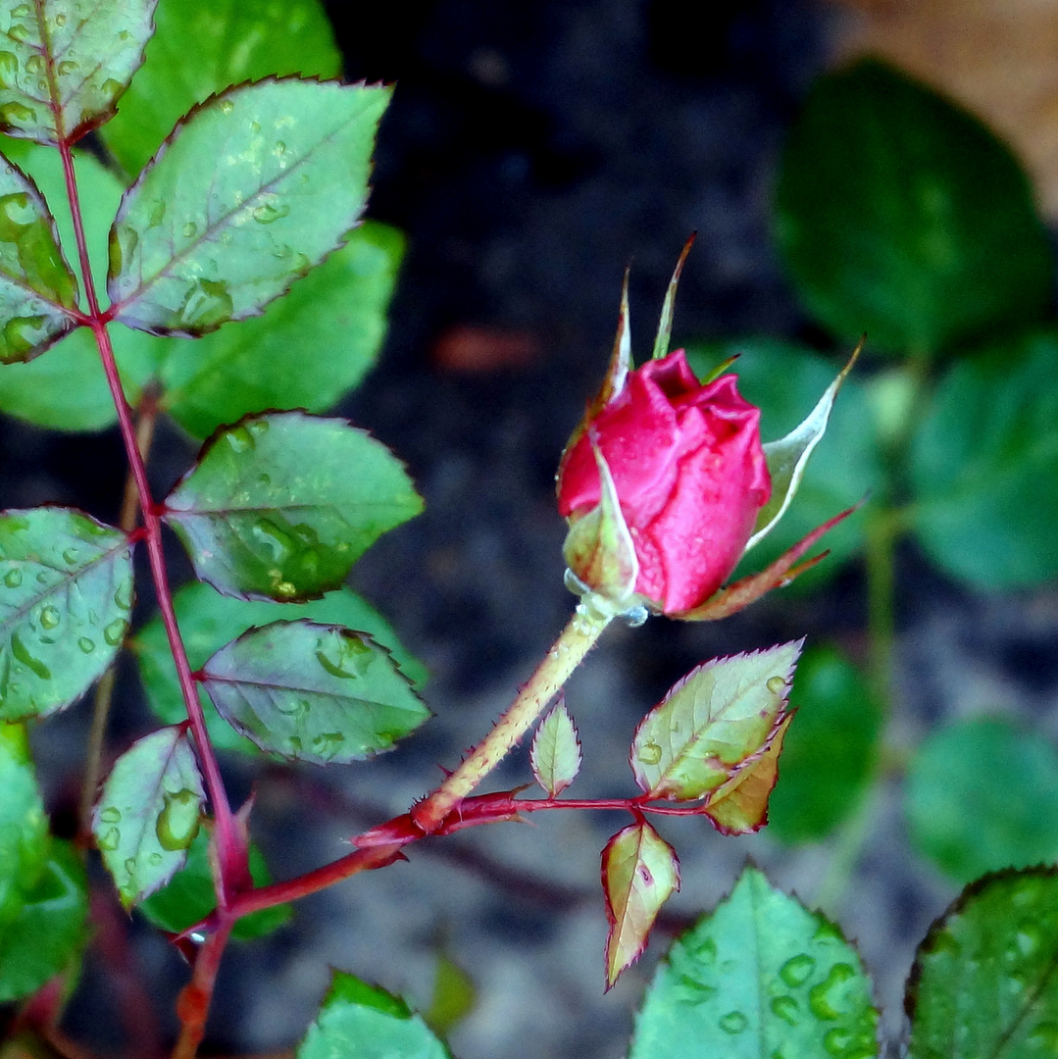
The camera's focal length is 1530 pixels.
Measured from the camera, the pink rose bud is 14.4cm away.
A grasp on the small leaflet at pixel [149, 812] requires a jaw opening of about 1.0cm.
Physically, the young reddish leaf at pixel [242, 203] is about 3.5cm in length.
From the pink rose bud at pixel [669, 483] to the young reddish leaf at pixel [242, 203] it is 5.1cm.
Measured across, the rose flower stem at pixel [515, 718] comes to 0.3cm.
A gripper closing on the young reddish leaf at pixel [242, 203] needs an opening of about 1.9cm.
